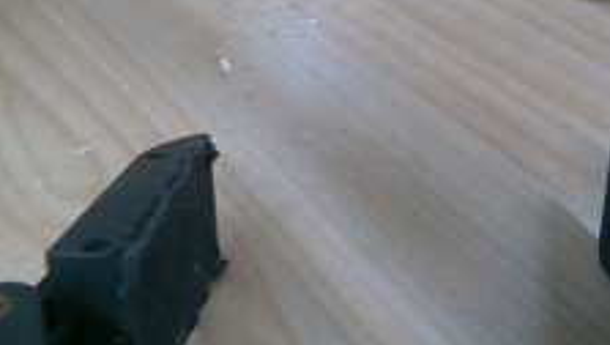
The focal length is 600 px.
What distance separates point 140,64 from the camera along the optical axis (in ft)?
0.42

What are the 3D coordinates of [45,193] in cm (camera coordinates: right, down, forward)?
(-4.8, 0.4, 11.6)

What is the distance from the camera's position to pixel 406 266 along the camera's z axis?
105mm

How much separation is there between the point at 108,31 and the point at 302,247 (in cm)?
6.6

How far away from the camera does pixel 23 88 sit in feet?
0.42

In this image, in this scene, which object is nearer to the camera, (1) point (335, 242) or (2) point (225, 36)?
(1) point (335, 242)

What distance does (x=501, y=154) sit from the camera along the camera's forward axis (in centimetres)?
11.3

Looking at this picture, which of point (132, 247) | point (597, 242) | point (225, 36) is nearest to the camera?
point (132, 247)

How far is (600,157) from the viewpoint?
0.11m

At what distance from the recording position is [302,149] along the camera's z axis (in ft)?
0.38

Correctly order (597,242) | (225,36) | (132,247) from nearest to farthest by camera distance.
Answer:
(132,247)
(597,242)
(225,36)

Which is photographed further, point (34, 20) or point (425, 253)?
point (34, 20)

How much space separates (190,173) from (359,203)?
4.0 cm

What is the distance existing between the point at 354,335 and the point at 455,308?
0.058 feet

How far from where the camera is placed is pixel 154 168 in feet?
0.27

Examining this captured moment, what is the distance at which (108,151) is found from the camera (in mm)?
119

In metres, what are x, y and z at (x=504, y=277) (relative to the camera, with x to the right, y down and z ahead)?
(0.035, 0.018, 0.103)

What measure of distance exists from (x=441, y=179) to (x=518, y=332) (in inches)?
1.19

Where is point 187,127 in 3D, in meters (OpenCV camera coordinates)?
(-0.023, -0.009, 0.121)

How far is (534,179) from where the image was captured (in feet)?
0.36

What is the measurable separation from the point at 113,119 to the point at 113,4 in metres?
0.03

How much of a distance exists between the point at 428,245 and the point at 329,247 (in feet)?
0.06

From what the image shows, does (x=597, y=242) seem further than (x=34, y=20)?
No
